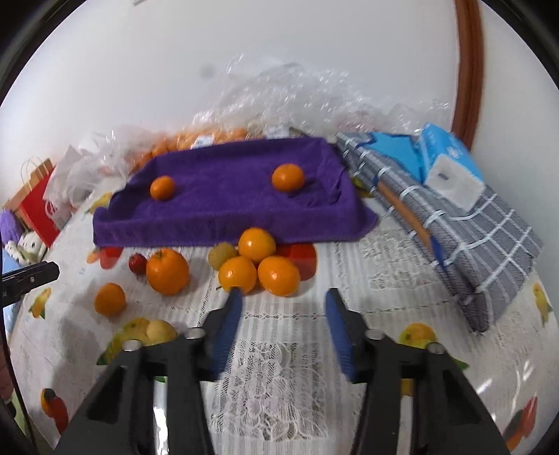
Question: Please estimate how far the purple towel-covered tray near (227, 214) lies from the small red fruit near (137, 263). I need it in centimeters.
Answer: 11.5 cm

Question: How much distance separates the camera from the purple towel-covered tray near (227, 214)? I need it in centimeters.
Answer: 20.2 cm

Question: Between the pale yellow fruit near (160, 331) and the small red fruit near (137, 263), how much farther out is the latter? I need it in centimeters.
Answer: 5.3 cm

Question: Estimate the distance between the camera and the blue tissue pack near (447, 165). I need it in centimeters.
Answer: 20.2 cm

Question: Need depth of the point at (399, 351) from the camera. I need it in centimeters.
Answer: 6.6 cm

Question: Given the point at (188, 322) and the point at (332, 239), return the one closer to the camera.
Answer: The point at (188, 322)

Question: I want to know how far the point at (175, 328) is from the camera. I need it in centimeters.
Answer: 15.7 cm

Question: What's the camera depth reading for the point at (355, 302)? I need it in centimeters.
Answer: 16.9 cm

